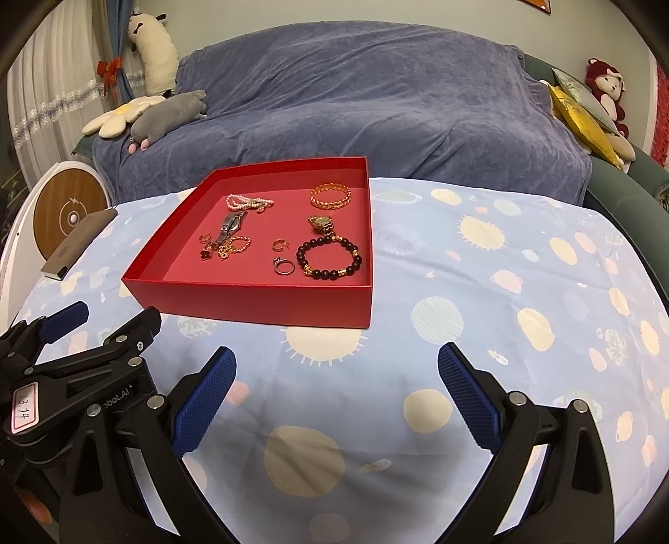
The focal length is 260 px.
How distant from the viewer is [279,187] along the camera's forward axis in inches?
14.62

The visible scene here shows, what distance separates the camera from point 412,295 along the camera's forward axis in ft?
0.732

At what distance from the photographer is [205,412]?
7.2 cm

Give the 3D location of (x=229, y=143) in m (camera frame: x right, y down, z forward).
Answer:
(-0.365, -0.444, 0.763)

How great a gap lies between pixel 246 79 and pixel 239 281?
1311mm

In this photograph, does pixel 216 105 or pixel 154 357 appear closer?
pixel 154 357

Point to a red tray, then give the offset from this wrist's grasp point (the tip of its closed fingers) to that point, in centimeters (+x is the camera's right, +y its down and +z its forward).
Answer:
(251,299), offset (-6.3, -1.5, 5.6)

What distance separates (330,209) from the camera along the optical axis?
1.069 feet

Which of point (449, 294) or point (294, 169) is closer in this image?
point (449, 294)

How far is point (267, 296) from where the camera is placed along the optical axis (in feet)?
0.590

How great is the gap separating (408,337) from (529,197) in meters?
0.372

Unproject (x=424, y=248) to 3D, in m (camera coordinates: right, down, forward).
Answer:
(0.096, -0.024, 0.264)

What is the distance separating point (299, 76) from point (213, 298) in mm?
1161

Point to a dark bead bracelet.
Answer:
(329, 257)

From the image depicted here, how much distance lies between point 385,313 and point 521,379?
0.431ft

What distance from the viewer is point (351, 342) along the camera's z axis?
0.194 m

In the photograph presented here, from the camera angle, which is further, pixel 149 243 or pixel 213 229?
pixel 213 229

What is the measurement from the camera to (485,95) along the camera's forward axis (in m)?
0.821

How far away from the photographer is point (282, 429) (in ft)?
0.481
